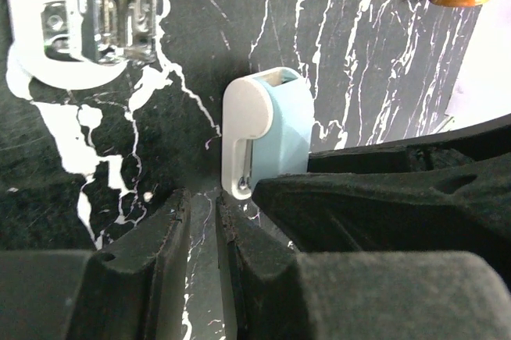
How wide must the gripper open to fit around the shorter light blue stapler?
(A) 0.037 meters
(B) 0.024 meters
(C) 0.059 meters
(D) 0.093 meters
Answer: (A) 0.037 meters
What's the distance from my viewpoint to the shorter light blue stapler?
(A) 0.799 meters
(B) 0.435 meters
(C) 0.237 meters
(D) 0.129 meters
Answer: (D) 0.129 meters
